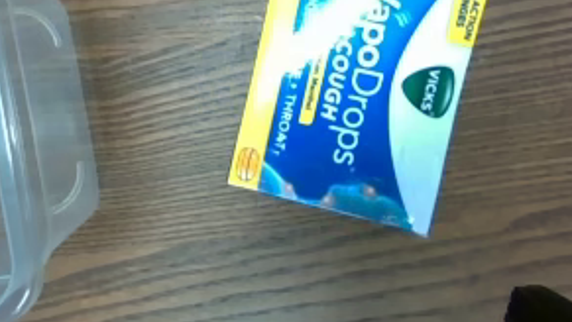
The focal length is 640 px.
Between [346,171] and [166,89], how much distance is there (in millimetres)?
90

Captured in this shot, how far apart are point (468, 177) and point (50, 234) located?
0.172m

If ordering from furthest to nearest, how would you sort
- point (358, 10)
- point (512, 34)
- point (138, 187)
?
point (138, 187), point (512, 34), point (358, 10)

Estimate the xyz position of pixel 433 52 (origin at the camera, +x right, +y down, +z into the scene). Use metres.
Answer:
(0.054, -0.042, 0.247)

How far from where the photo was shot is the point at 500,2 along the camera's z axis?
27.2cm

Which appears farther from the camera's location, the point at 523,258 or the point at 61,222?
the point at 523,258

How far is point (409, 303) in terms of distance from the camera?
295mm

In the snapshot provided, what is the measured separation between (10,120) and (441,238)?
7.30 inches

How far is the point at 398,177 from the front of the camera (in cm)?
25.8

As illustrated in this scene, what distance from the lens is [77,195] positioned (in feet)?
0.888

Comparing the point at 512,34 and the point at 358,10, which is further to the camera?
the point at 512,34

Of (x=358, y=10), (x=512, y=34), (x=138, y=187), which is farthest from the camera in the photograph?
(x=138, y=187)

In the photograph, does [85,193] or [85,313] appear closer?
[85,193]

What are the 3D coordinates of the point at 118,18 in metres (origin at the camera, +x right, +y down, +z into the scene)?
(-0.077, -0.065, 0.282)

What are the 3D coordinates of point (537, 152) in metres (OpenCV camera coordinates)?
(0.102, -0.005, 0.281)

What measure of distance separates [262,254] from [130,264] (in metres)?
0.062

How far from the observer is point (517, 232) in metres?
0.287

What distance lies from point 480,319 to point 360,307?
0.049 metres

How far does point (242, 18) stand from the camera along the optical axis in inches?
10.98

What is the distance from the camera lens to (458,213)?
28.7cm

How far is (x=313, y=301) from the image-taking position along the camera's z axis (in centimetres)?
29.8

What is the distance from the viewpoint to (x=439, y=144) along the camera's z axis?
25.4 centimetres

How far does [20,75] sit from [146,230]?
112 millimetres
